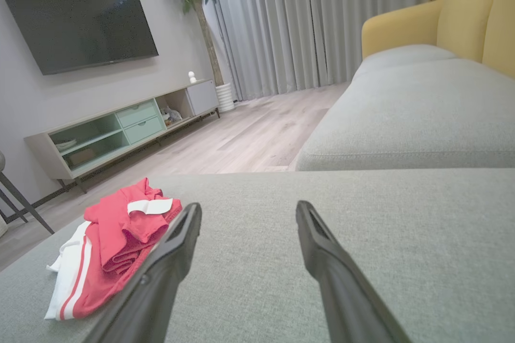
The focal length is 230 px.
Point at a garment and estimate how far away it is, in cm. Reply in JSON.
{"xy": [117, 241], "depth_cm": 27.5}
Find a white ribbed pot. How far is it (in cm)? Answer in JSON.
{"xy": [222, 89], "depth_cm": 316.3}
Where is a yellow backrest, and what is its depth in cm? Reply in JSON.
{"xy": [464, 13], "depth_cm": 120.0}
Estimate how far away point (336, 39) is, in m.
2.972
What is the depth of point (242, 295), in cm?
20.2
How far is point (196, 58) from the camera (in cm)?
314.2
